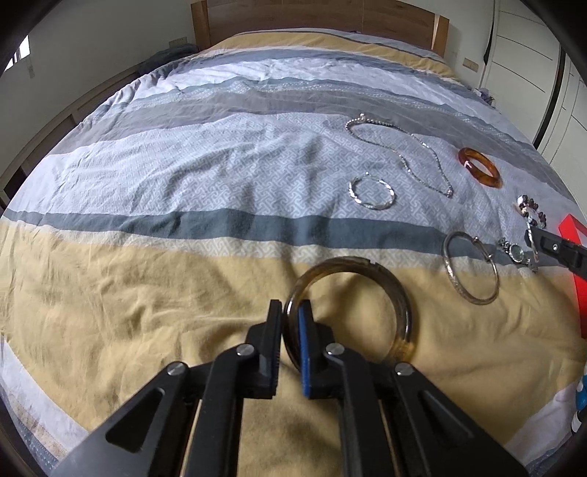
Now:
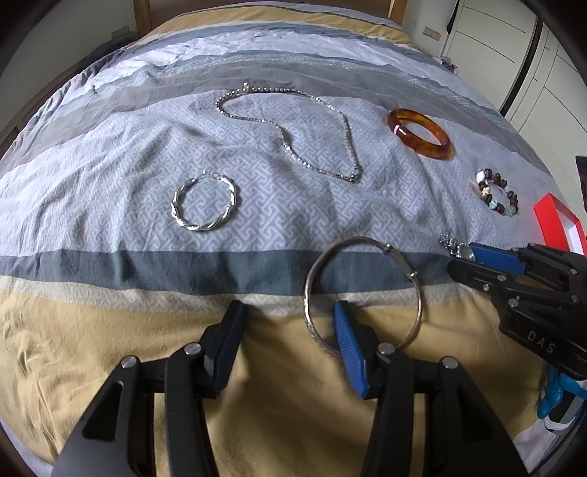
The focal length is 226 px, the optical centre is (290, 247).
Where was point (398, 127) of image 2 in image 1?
[467, 162]
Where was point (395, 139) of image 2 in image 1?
[466, 171]
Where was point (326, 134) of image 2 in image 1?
[427, 164]
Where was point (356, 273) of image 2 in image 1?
[462, 247]
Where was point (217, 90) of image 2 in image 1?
[341, 115]
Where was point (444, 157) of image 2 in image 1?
[496, 186]
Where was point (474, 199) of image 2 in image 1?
[517, 216]
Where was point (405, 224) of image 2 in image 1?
[480, 226]
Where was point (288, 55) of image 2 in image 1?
[370, 91]
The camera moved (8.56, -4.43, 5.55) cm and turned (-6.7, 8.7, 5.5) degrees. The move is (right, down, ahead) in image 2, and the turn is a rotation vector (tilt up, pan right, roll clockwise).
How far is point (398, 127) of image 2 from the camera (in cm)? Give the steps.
Match in image 1: (467, 162)
Lens distortion: too large to triangulate
Depth by eye ≈ 18.0 cm
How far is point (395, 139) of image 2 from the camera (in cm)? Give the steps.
Match in image 1: (466, 171)
Lens distortion: too large to triangulate
Depth by eye ≈ 17.3 cm
